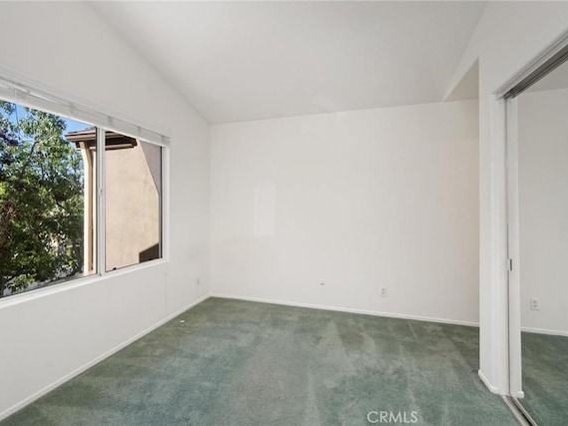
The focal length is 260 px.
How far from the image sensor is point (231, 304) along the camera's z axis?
3586mm

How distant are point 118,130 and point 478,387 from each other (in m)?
3.67

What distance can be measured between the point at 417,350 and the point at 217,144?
11.7 ft

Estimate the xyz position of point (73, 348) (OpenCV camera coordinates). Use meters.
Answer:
(-1.64, 1.06, 2.04)

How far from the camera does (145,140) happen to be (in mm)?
2801

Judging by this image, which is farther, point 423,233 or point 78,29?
point 423,233

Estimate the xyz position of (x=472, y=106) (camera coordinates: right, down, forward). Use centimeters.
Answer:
(212, -120, 289)

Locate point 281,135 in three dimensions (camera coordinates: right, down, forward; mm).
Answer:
(-38, -1082, 3602)

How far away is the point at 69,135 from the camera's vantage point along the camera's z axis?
2.17m

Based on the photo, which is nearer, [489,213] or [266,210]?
[489,213]

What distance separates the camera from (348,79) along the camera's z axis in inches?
109

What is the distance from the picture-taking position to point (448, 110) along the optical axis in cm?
294

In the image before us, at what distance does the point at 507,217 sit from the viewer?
177 cm

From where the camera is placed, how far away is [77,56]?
209cm

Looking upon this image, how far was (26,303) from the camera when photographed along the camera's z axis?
1.76m

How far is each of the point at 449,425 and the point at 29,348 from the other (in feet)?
8.99

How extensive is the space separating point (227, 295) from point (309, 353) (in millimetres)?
1858

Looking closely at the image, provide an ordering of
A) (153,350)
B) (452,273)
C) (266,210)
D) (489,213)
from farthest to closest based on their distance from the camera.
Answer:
1. (266,210)
2. (452,273)
3. (153,350)
4. (489,213)

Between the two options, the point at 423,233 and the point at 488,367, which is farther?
the point at 423,233

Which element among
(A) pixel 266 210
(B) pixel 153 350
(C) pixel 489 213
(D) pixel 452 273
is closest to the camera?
(C) pixel 489 213

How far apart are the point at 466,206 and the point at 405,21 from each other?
6.59 ft

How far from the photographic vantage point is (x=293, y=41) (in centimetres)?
235

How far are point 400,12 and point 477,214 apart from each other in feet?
7.29
